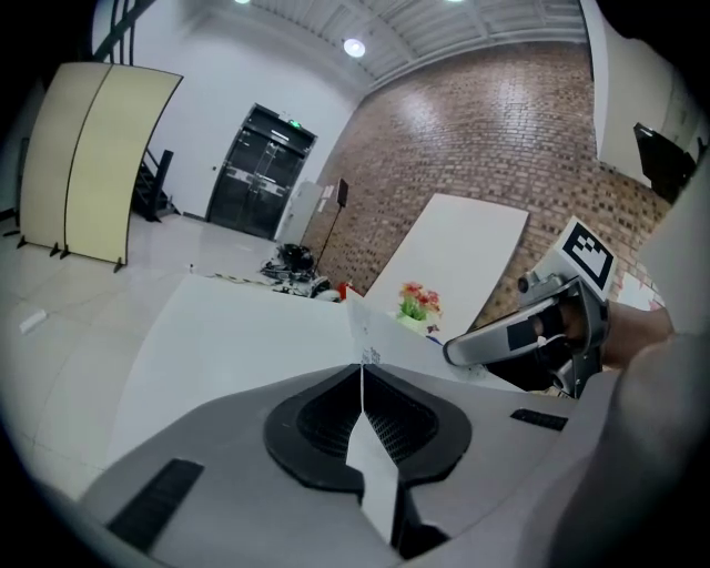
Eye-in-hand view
- What's the depth of the spot at pixel (239, 237) in this frame? Tell me briefly.
- Depth: 11.2ft.
- Compare the depth of the spot at pixel (476, 191) and the spot at pixel (486, 227); which is closer to the camera? Tell me briefly.
- The spot at pixel (486, 227) is closer.
- Camera-to-spot at pixel (409, 273) range? Tell me briefly.
- It's roughly 4.4ft from the lens.
- How far does the camera sit from the spot at pixel (336, 183)? Tell me briefly.
- About 10.8ft from the camera.
- Find the depth of the spot at pixel (354, 143). Tell me briefly.
- Close to 10.4ft.
- From this vantage point, how far off is the spot at pixel (358, 181)? Tell me briefly.
- Roughly 8.7ft from the viewpoint.
- how far is it the spot at pixel (486, 227) to the spot at pixel (409, 273)
Tell me briefly.
- Around 2.3ft.
